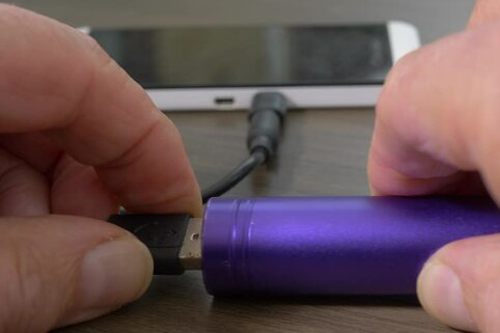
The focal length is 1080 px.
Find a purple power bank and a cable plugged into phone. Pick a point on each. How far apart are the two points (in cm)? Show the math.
Purple power bank: at (333, 241), depth ≈ 25.6 cm
Cable plugged into phone: at (255, 140), depth ≈ 33.0 cm
Gap across the image ≈ 3.4 cm
Depth gap = 33.0 - 25.6 = 7.4 cm
Distance = √(gap across the image² + depth gap²) = √(3.4² + 7.4²) = 8.1 cm
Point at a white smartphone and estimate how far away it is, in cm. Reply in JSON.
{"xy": [259, 62], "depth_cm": 36.9}
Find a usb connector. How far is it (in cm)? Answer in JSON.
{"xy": [166, 240], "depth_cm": 26.9}
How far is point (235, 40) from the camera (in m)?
0.387
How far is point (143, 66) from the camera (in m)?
0.367
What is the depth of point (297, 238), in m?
0.258
